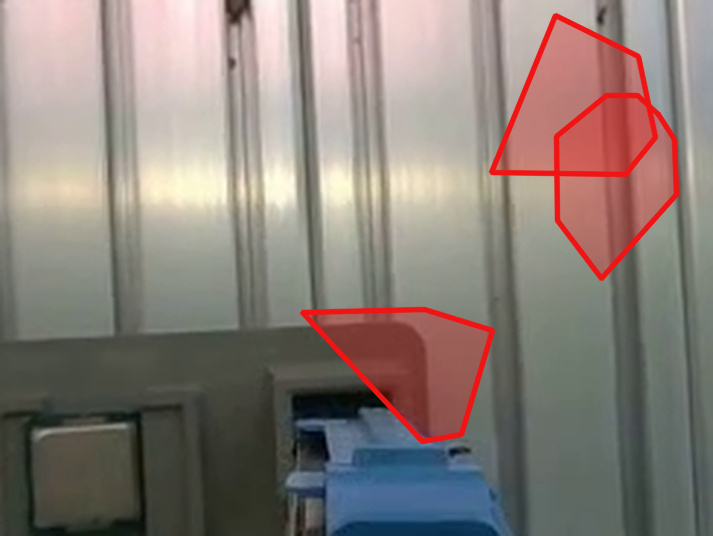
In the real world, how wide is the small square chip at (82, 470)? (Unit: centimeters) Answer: About 3.2 centimetres, judging by the image.
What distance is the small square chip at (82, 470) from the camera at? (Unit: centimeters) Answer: I'd estimate 35.1 centimetres.
